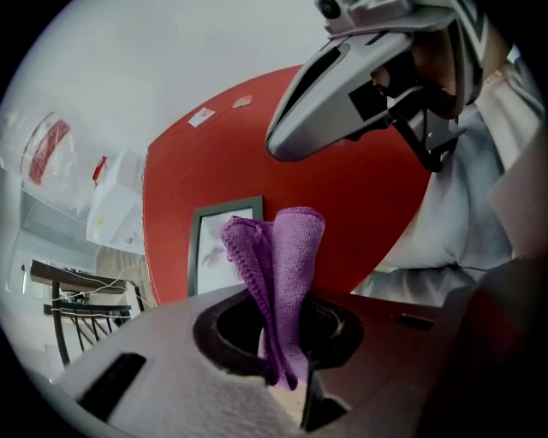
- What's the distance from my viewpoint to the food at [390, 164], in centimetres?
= can't see any food
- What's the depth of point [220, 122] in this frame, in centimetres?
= 30.5
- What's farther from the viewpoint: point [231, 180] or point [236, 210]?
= point [231, 180]
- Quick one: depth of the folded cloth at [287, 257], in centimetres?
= 8.6
